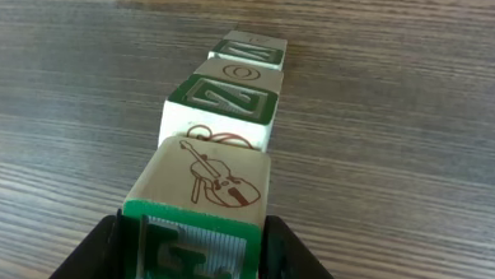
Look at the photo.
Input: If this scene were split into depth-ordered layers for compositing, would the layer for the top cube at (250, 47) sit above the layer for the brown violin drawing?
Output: no
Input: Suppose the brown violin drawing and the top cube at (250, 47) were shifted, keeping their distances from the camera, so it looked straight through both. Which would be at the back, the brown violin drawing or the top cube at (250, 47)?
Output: the top cube
